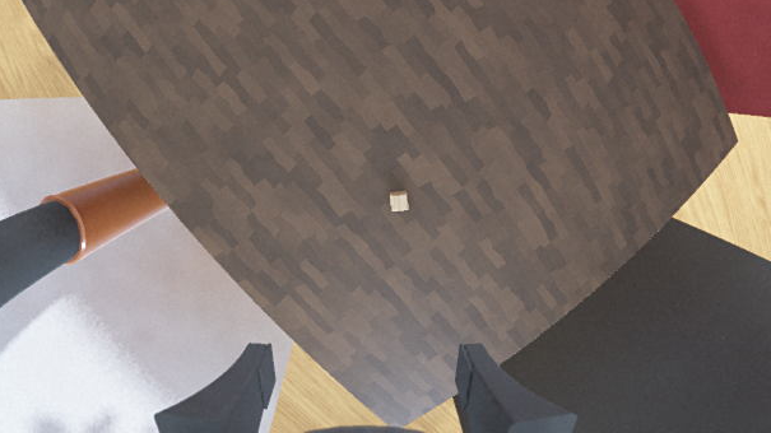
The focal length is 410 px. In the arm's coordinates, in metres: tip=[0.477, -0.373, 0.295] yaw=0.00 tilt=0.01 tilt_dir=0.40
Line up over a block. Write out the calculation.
Block: pixel (399, 201)
Going straight down, the gripper lands at: (362, 189)
Gap right in the image ≈ 0.036 m
Gap up in the image ≈ -0.009 m
Image right, in the arm's axes = (cos(yaw), sin(yaw)) = (cos(0.00), sin(0.00)) = (1.000, 0.000)
Image up, in the arm's axes = (-sin(yaw), cos(yaw)) = (0.000, 1.000)
Move = gap right × image right + gap up × image up = 0.036 × (1.000, 0.000) + (-0.009) × (0.000, 1.000) = (0.036, -0.009) m
Target = tip + move = (0.477, -0.373) + (0.036, -0.009) = (0.513, -0.382) m
Length of the move = √(0.036² + (-0.009)²) = 0.037 m
Lined up already (within 0.02 m)? 0.037 ≥ 0.02, so no
